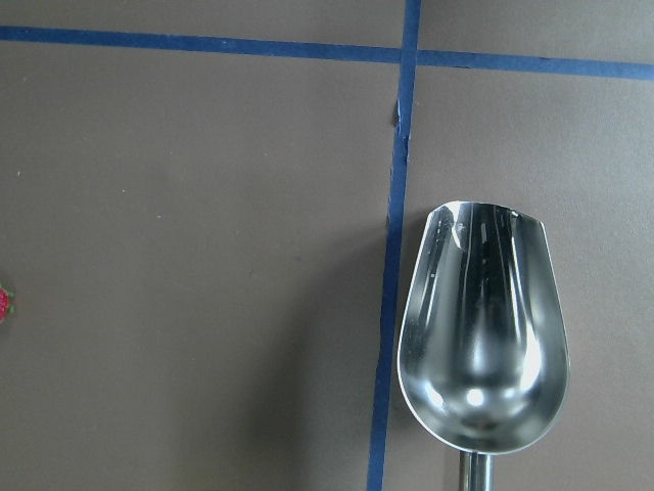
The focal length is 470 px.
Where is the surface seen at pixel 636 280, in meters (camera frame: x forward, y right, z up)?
(0.306, 0.200, -0.024)

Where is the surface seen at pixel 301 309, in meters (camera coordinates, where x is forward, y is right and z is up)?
(0.313, -0.017, -0.043)

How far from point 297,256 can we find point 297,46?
0.453 ft

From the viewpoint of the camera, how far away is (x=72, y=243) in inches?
12.54

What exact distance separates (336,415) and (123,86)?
26.2 cm

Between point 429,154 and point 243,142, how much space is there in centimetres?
12.3

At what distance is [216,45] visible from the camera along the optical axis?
0.314m

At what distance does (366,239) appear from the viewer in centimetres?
31.1

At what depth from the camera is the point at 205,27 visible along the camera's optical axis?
1.029ft

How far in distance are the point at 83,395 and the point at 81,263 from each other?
89 mm

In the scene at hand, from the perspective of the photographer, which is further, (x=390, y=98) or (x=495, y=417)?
(x=390, y=98)

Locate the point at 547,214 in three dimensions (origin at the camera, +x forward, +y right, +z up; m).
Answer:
(0.307, 0.142, 0.019)

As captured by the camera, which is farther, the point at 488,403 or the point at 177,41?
the point at 177,41

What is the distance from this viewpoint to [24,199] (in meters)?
0.319

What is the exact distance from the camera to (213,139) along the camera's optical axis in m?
0.314

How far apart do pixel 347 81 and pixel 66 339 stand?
256 millimetres

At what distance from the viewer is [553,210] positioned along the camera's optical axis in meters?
0.307

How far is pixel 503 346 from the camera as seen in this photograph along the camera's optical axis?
281mm

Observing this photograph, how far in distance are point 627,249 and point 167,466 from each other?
1.104ft

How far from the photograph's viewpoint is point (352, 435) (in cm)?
31.3

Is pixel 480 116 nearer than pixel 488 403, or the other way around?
pixel 488 403
